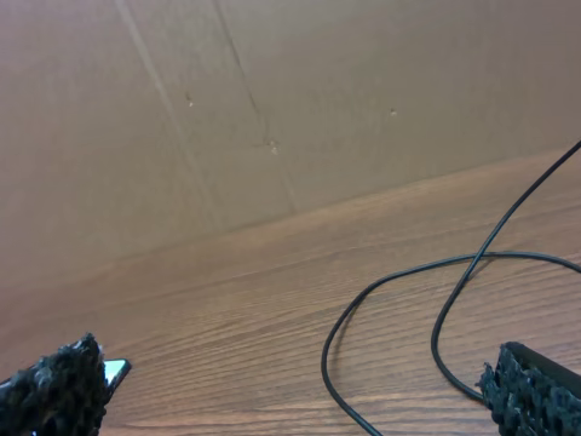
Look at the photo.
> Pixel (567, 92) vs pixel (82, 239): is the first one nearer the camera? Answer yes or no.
Yes
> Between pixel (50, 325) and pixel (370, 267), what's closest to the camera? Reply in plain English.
When pixel (50, 325) and pixel (370, 267) are compared by distance to the camera, the closer is pixel (370, 267).
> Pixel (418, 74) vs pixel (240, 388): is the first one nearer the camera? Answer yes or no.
No
